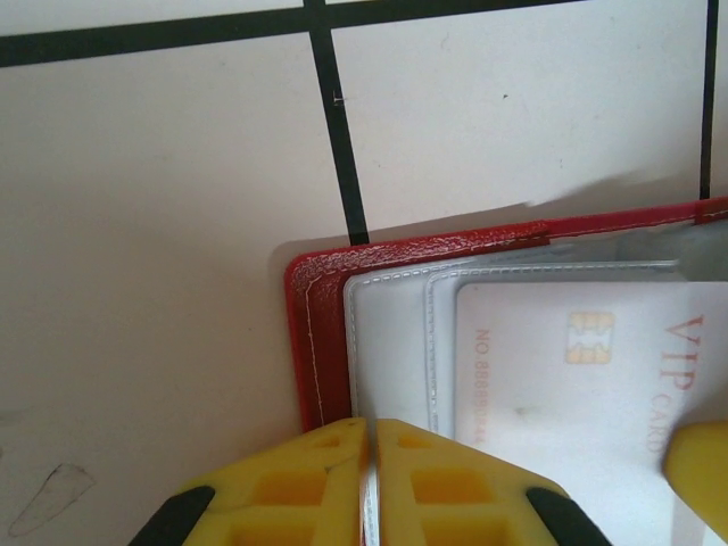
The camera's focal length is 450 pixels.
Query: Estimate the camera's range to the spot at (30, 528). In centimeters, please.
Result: 7.8
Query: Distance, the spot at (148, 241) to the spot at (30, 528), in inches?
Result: 2.2
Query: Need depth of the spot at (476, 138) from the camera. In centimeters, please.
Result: 9.3
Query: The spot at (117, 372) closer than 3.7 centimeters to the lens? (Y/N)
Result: N
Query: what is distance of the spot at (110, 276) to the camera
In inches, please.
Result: 2.9
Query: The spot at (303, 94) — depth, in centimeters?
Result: 7.9
